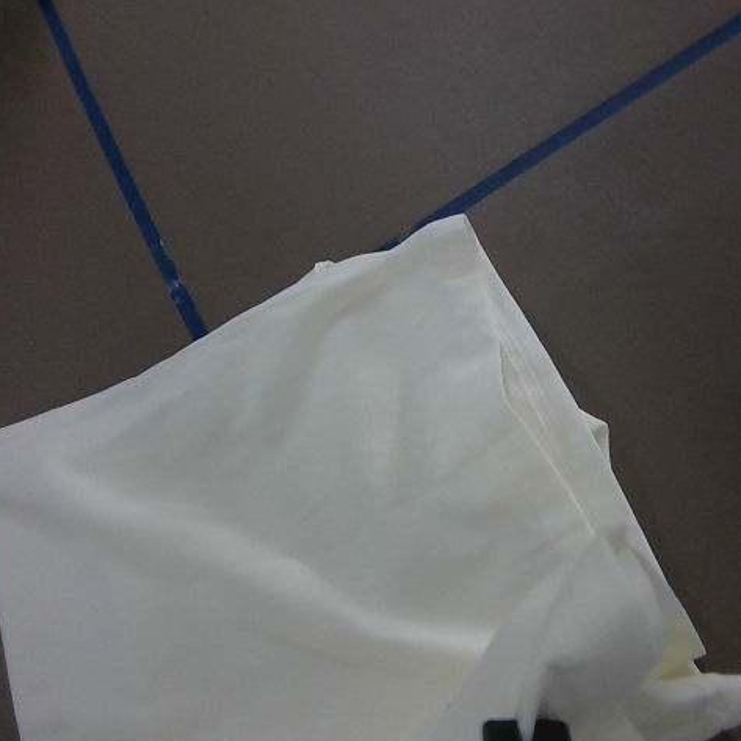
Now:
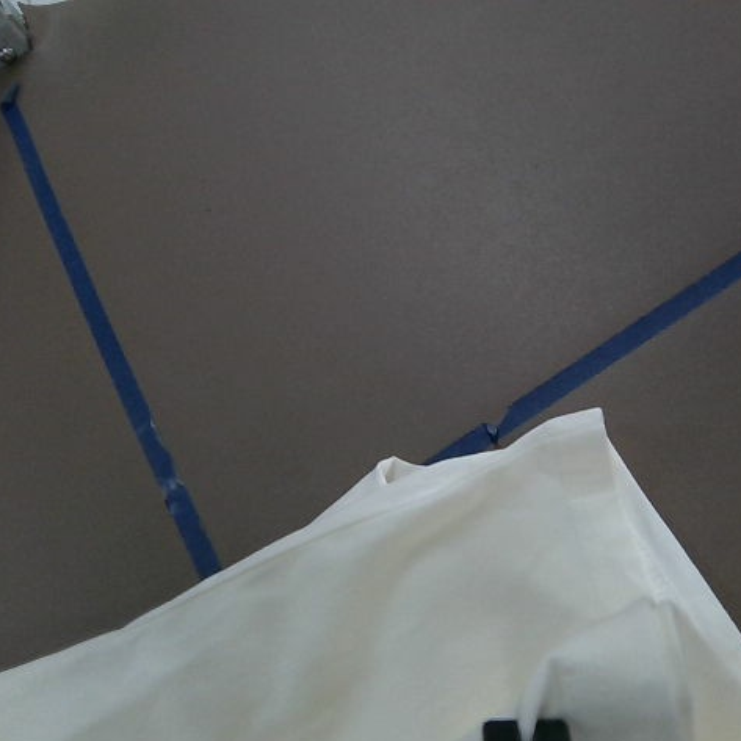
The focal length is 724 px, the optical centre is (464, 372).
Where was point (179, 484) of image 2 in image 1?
[180, 284]
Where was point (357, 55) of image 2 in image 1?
out of view
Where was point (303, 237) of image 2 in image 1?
[269, 103]
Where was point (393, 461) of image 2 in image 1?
[327, 262]
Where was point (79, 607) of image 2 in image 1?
[112, 365]
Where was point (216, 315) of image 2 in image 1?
[205, 164]
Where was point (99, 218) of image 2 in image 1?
[117, 94]
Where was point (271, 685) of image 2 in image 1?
[240, 403]
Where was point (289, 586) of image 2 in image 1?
[253, 341]
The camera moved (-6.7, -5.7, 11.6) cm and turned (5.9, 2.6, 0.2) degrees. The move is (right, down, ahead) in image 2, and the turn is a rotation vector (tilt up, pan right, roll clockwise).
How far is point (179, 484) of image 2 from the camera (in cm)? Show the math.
Match in image 1: (180, 284)
Lens distortion: small
Corrected for the turn = (180, 284) rotated by (-5.9, -2.6, -0.2) degrees = (143, 359)
Parallax in y = 359 - 484 = -125 px
Pixels from centre = 359 - 372 = -13 px
Depth = (focal length * move down - pixels from centre * move ahead) / parallax = (724 * (-5.7) - (-13) * 11.6) / (-125) = (-4126.8 - (-150.8)) / (-125) = -3976 / (-125) = 31.8 cm
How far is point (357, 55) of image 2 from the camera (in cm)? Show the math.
Match in image 1: out of view, so can't triangulate
Depth ≈ 40.1 cm
